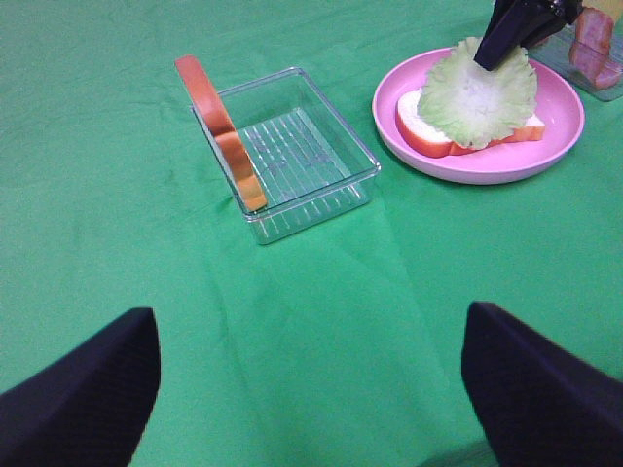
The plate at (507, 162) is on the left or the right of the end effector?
Right.

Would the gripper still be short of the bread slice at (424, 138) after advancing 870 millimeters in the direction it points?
Nope.

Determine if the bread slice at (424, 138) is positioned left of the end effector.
Nope.

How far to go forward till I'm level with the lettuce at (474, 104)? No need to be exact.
38 centimeters.

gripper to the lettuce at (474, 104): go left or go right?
Right.

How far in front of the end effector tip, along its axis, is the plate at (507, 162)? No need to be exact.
37 centimeters.

